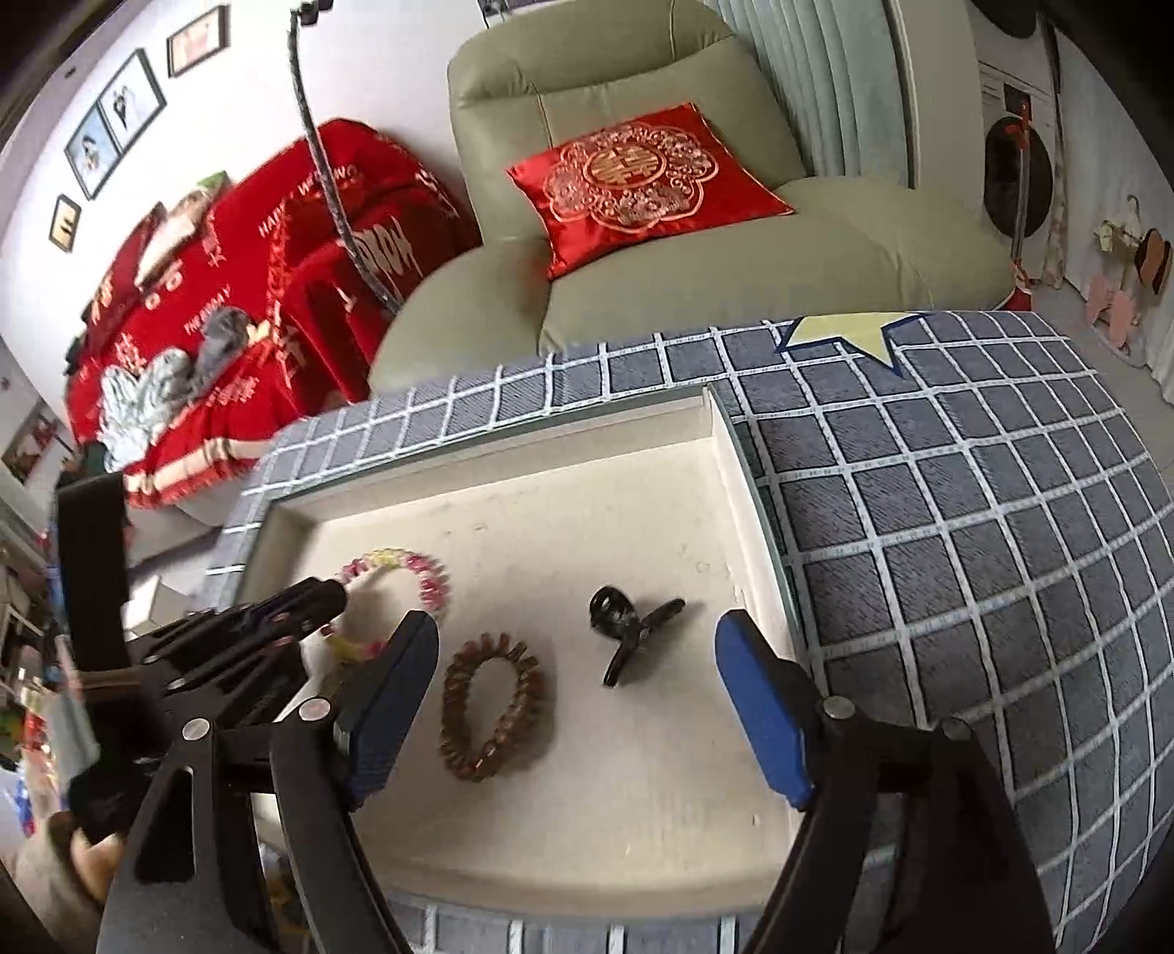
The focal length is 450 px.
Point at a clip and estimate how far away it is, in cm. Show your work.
Pixel: (630, 630)
Endpoints: (592, 596), (642, 641)
Size in pixels = √((642 − 592)² + (641 − 596)²) = 67 px
Real size ≈ 2.5 cm
Depth = focal length × real size ÷ size in pixels = 450 × 2.5 ÷ 67 = 16.8 cm
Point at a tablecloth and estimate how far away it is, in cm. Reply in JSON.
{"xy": [954, 529], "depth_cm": 15.4}
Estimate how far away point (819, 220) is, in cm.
51.3
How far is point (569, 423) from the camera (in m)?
0.220
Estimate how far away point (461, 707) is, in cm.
16.5
